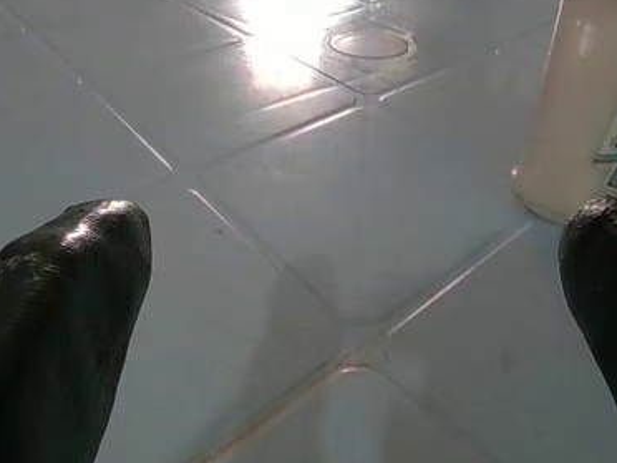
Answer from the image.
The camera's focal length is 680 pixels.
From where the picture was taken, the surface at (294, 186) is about 26.9 centimetres away.
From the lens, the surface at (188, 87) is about 35.7 centimetres away.
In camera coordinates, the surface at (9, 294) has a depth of 7.0 centimetres.
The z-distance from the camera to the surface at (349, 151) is 29.5 centimetres.
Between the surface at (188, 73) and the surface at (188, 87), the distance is 2.0 centimetres.
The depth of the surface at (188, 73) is 37.3 centimetres.
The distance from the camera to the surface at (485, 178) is 27.5 centimetres.
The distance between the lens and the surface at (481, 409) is 17.6 centimetres.
